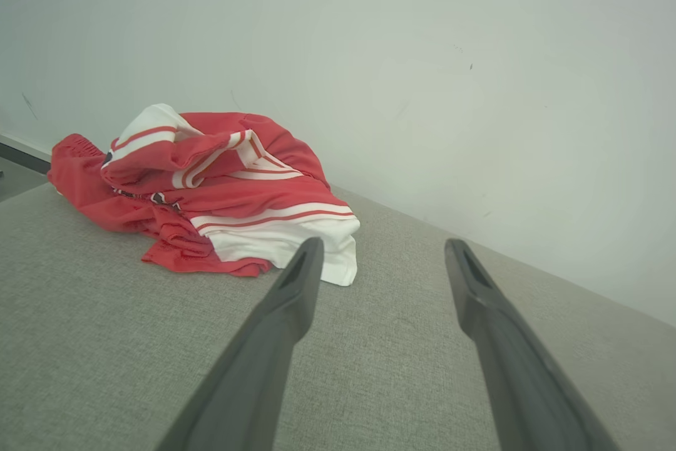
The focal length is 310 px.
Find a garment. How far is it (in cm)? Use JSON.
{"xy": [208, 181], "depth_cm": 25.8}
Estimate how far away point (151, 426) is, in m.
0.163
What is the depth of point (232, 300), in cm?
23.7
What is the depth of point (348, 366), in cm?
22.7
